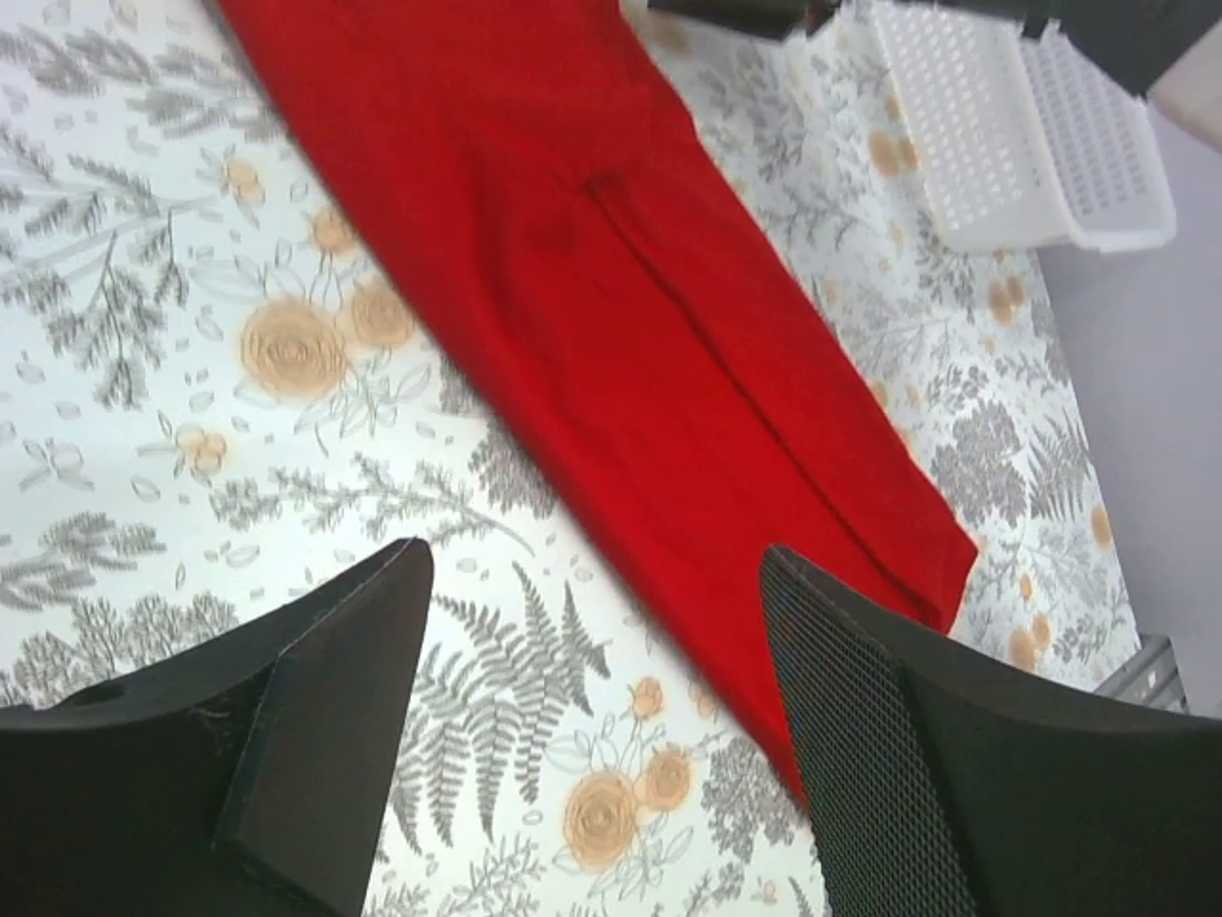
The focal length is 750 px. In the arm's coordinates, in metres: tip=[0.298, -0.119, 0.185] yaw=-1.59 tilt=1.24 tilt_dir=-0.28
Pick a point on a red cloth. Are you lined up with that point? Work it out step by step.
Red cloth: at (503, 144)
Going straight down, the gripper lands at: (326, 611)
Gap right in the image ≈ 0.052 m
Gap up in the image ≈ 0.217 m
Image right, in the arm's axes = (cos(yaw), sin(yaw)) = (cos(-1.59), sin(-1.59)) = (-0.019, -1.000)
Image up, in the arm's axes = (-sin(yaw), cos(yaw)) = (1.000, -0.019)
Move = gap right × image right + gap up × image up = 0.052 × (-0.019, -1.000) + 0.217 × (1.000, -0.019) = (0.216, -0.056) m
Target = tip + move = (0.298, -0.119) + (0.216, -0.056) = (0.514, -0.175) m
Length of the move = √(0.216² + (-0.056)²) = 0.223 m
Lined up (within 0.02 m)? 0.223 ≥ 0.02, so no
